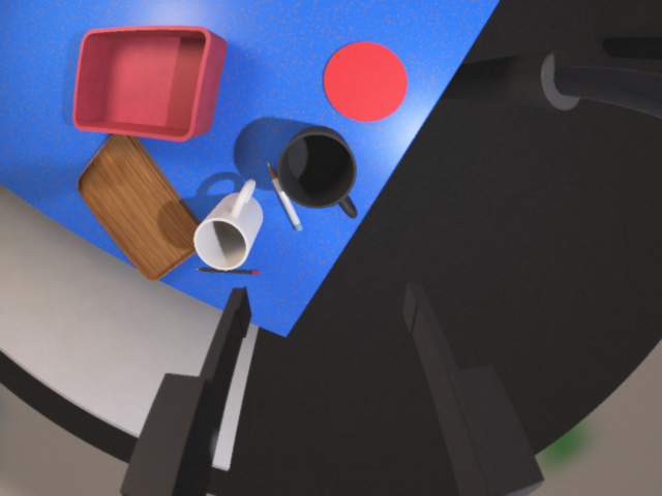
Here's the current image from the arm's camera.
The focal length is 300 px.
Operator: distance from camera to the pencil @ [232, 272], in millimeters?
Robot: 441 mm
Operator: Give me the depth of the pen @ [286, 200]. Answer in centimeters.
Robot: 39.0 cm
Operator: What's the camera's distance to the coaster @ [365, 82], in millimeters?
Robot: 327 mm
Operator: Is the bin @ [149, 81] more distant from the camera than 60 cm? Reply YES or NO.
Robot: NO
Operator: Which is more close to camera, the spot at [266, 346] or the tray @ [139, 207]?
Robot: the tray @ [139, 207]
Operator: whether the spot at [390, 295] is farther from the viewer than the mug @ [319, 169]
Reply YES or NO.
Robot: YES
